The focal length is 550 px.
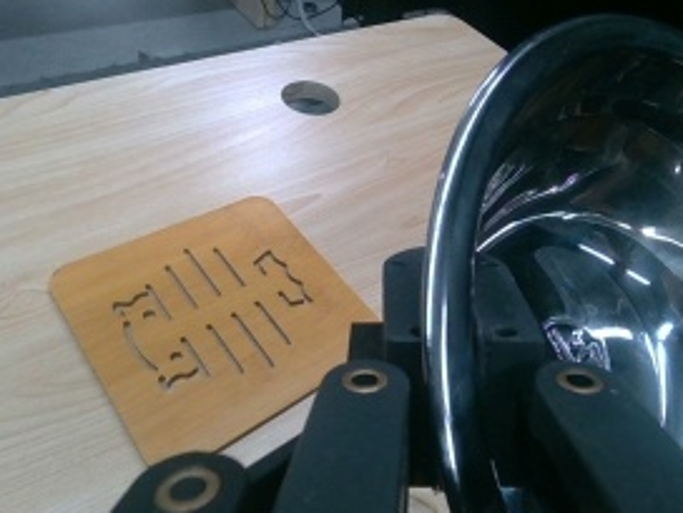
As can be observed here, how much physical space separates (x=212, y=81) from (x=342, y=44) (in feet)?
0.477

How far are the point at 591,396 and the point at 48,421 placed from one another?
26.4 centimetres

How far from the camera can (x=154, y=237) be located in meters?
0.339

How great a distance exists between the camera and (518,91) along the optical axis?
0.310 feet

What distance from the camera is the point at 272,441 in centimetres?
26.9

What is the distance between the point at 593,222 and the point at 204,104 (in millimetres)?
345

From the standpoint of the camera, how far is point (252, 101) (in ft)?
1.474

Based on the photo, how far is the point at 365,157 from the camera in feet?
1.390

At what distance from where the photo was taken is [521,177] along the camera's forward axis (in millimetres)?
152

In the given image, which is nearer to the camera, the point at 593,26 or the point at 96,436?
the point at 593,26

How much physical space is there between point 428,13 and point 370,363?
169.0cm

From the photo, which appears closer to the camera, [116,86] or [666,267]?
[666,267]

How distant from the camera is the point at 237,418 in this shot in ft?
0.888

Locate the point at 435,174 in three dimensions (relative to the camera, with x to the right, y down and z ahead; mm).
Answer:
(74, -64, 422)

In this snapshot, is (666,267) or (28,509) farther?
(28,509)

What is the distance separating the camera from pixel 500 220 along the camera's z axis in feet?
0.521

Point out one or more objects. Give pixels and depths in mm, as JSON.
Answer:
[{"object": "bowl", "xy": [666, 275], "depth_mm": 168}, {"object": "orange slotted trivet", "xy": [209, 323], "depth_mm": 304}]

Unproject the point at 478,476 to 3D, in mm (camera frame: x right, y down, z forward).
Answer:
(18, 30, 71)
